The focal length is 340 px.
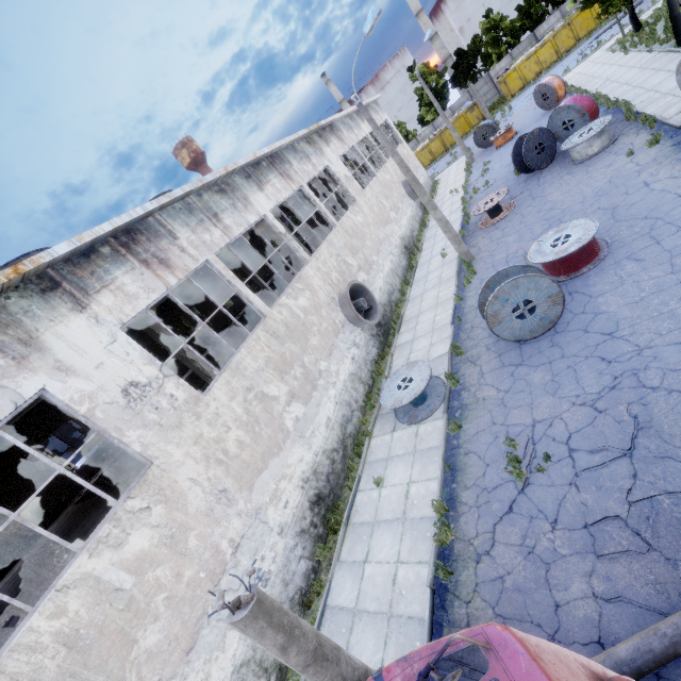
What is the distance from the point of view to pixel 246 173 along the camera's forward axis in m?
14.1

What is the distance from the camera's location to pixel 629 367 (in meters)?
7.43

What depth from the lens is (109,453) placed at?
73.1ft

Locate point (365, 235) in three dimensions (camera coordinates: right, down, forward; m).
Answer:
(1.44, -6.05, 19.66)

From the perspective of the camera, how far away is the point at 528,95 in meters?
35.3

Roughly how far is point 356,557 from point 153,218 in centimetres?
1106

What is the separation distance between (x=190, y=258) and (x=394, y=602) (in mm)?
10493

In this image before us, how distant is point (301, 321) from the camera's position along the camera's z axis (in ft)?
42.4

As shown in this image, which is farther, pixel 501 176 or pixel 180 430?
pixel 501 176

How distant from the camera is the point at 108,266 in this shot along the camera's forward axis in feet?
28.2

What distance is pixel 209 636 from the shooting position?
7090mm

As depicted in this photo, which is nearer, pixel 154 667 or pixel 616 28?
pixel 154 667

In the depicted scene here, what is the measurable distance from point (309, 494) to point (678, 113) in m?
19.8

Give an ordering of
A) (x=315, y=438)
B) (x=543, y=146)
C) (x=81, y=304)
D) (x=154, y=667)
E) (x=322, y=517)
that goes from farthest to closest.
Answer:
(x=543, y=146), (x=315, y=438), (x=322, y=517), (x=81, y=304), (x=154, y=667)

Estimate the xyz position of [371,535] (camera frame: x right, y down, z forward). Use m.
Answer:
(0.83, 5.15, 8.98)

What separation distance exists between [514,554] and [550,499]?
1.27 metres

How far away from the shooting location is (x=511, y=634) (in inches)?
118

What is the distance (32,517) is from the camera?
18.7m

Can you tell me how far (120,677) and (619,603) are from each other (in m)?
8.27

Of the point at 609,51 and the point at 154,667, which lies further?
the point at 609,51

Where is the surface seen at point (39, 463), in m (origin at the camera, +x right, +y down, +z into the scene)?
(-66.32, 27.12, 75.12)

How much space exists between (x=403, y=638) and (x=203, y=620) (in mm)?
4131

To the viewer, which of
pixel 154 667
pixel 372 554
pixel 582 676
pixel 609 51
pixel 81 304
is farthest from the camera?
pixel 609 51
